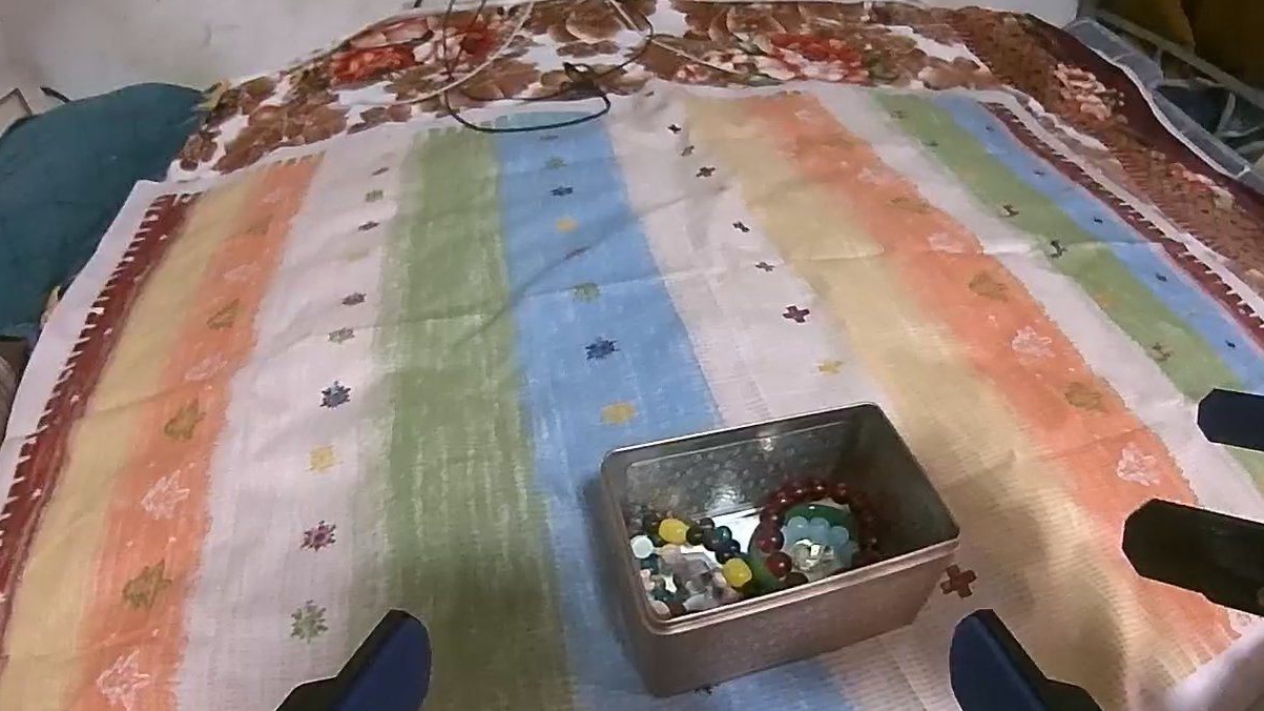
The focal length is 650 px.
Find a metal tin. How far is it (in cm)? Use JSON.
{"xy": [716, 473], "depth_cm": 32.1}
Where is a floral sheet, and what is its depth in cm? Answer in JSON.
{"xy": [336, 384], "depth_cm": 39.8}
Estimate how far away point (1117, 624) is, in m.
0.287
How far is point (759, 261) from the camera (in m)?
0.501
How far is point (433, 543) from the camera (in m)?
0.320
